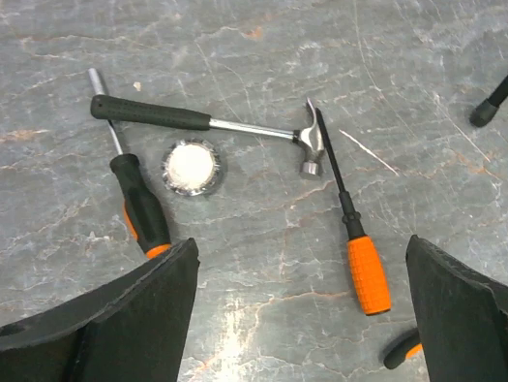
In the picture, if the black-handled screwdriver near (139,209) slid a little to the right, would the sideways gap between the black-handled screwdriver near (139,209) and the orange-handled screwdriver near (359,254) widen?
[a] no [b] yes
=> a
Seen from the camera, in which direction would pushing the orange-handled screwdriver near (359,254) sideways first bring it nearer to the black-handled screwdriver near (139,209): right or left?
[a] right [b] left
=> b
